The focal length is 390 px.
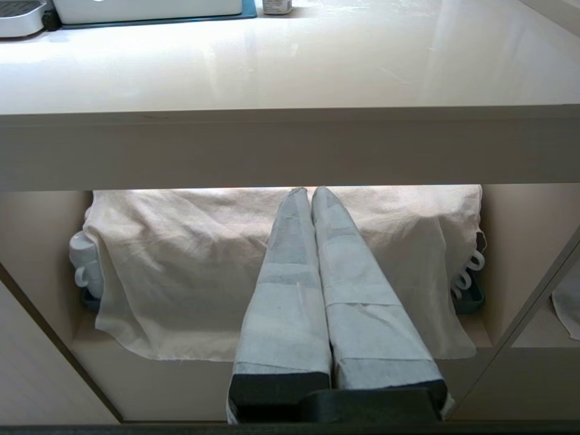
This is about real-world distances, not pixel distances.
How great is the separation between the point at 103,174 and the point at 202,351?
0.429 m

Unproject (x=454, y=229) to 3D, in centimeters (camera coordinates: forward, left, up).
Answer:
(70.8, -29.1, -2.2)

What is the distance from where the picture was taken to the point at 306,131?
1.369 feet

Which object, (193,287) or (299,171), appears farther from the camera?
(193,287)

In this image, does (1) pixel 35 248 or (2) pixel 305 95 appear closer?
(2) pixel 305 95

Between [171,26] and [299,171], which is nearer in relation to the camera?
[299,171]

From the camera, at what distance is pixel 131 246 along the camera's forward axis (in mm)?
716

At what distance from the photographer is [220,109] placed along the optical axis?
40.0 centimetres

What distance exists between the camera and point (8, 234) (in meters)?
0.587

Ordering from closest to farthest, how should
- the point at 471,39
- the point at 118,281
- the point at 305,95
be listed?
the point at 305,95
the point at 471,39
the point at 118,281

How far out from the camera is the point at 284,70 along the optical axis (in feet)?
1.536

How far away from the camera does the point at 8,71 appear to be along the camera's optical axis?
485mm

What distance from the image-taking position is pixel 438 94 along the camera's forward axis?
42.1 centimetres

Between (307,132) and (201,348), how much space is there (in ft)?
1.673

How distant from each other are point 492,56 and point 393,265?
0.365 m

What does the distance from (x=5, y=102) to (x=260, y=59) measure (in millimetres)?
290

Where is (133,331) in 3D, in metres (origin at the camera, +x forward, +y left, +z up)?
(0.759, 0.305, -0.223)

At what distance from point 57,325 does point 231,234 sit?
37.2 cm

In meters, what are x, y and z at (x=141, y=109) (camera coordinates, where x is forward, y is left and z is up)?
(0.402, 0.152, 0.111)

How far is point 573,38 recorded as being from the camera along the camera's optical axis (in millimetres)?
535

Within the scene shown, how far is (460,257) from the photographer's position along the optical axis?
73.3 centimetres

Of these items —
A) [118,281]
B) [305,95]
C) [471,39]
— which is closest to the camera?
[305,95]

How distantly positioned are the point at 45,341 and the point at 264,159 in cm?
58.2
